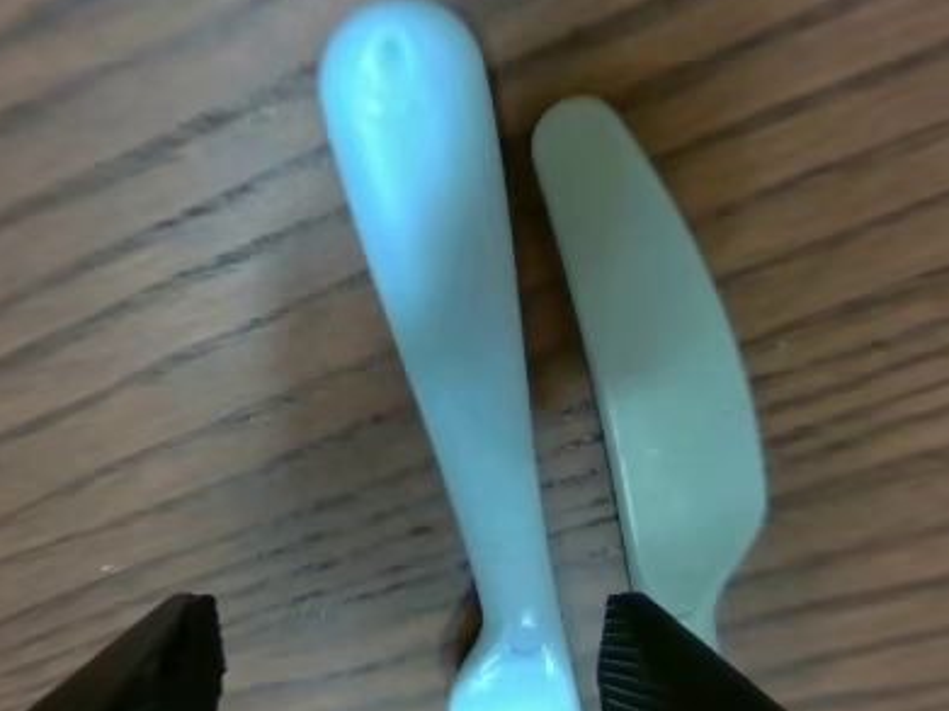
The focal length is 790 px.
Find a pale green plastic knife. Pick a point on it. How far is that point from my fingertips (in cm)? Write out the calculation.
Where the fingertips would meet: pixel (396, 628), depth ~ 9.5 cm
Pale green plastic knife: pixel (673, 389), depth ~ 11.4 cm
Ahead = object depth - fingertip depth = 11.4 - 9.5 = 1.9 cm
Right of the fingertips ~ 4.0 cm
Down from the fingertips ~ -2.8 cm
Straight-line distance = sqrt(ahead**2 + right**2 + down**2) = sqrt(1.9**2 + 4.0**2 + (-2.8)**2) = 5.2 cm
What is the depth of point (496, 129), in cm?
10.5
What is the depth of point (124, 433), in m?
0.125
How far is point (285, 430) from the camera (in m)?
0.124
